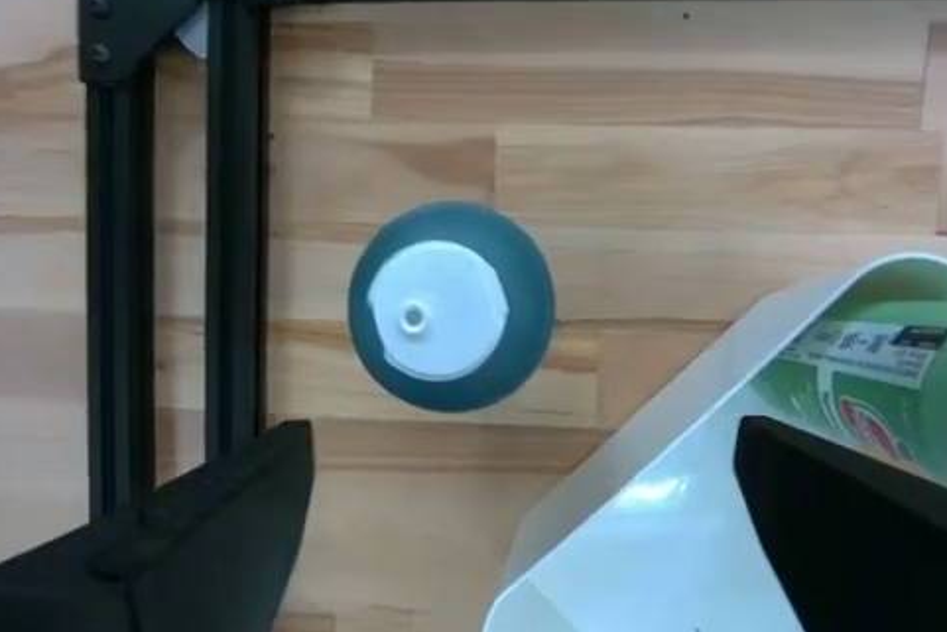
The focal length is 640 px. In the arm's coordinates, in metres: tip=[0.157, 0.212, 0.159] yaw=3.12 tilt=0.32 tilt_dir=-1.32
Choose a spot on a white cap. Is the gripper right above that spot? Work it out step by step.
White cap: at (434, 296)
Spot straight below the gripper: (528, 361)
Gap right in the picture ~ -0.019 m
Gap up in the picture ~ 0.026 m
Picture right, in the arm's axes = (cos(yaw), sin(yaw)) = (cos(3.12), sin(3.12)) = (-1.000, 0.022)
Picture up, in the arm's axes = (-sin(yaw), cos(yaw)) = (-0.022, -1.000)
Move = gap right * picture right + gap up * picture up = -0.019 * (-1.000, 0.022) + 0.026 * (-0.022, -1.000) = (0.018, -0.026) m
Goal = tip + move = (0.157, 0.212) + (0.018, -0.026) = (0.175, 0.186) m
Distance to move = sqrt(0.018**2 + (-0.026)**2) = 0.032 m
Lined up (within 0.02 m)? 0.032 >= 0.02, so no
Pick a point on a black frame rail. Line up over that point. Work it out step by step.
Black frame rail: at (136, 4)
Spot straight below the gripper: (528, 361)
Gap right in the picture ~ -0.162 m
Gap up in the picture ~ 0.152 m
Picture right, in the arm's axes = (cos(yaw), sin(yaw)) = (cos(3.12), sin(3.12)) = (-1.000, 0.022)
Picture up, in the arm's axes = (-sin(yaw), cos(yaw)) = (-0.022, -1.000)
Move = gap right * picture right + gap up * picture up = -0.162 * (-1.000, 0.022) + 0.152 * (-0.022, -1.000) = (0.159, -0.156) m
Goal = tip + move = (0.157, 0.212) + (0.159, -0.156) = (0.316, 0.056) m
Distance to move = sqrt(0.159**2 + (-0.156)**2) = 0.223 m
Lined up already (within 0.02 m)? 0.223 >= 0.02, so no
